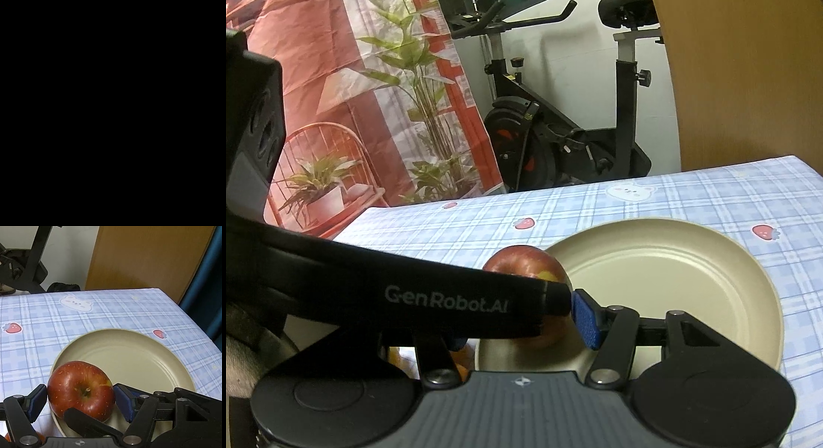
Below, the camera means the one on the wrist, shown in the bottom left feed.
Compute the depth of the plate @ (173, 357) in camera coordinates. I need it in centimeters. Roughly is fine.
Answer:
26 cm
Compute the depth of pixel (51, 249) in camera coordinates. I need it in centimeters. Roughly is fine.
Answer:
99 cm
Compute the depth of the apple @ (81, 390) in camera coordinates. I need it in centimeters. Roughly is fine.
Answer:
14 cm
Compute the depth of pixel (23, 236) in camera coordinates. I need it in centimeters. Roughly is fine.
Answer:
91 cm
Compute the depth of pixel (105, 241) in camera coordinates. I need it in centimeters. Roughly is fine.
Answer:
44 cm
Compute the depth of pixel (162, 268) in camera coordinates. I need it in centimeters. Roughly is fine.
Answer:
49 cm
